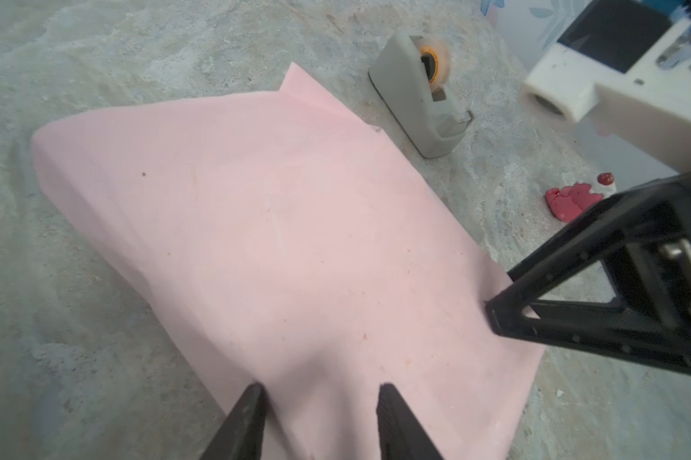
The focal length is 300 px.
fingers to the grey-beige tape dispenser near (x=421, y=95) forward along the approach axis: 24.6 cm
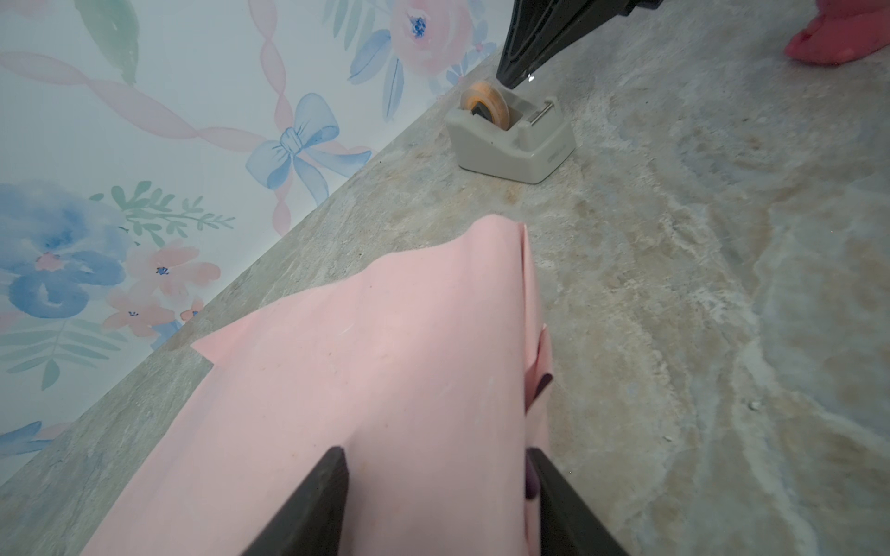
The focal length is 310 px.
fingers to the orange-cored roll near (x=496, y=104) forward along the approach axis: 23.9 cm
